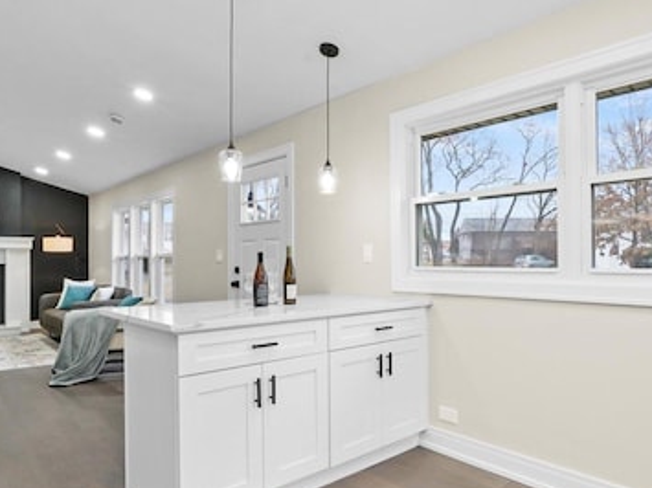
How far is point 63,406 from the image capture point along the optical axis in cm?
405

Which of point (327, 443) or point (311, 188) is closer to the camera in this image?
point (327, 443)

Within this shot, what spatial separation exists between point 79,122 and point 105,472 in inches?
159

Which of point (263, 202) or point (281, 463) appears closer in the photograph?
point (281, 463)

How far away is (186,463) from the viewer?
6.64ft

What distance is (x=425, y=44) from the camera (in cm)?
294

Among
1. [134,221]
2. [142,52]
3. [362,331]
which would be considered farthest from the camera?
[134,221]

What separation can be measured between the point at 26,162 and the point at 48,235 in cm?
160

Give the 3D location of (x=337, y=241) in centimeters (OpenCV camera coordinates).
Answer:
(9, -1, 376)

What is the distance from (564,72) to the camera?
8.05 ft

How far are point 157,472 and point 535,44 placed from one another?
2.74m

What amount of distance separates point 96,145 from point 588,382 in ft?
19.4

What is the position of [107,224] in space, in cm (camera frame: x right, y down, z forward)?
(-363, -31, 854)

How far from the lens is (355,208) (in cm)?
359

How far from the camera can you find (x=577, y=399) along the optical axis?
236 centimetres

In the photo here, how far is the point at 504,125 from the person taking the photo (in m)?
2.88

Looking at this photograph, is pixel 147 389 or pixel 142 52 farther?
pixel 142 52

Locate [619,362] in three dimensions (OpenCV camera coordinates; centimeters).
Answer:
(135, 55, 223)

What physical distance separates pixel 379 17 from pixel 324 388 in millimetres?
2012

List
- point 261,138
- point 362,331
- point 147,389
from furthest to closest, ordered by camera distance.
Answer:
1. point 261,138
2. point 362,331
3. point 147,389

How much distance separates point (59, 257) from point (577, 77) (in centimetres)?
894

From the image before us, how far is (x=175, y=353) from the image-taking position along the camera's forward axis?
6.64 feet

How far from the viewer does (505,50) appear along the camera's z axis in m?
2.71
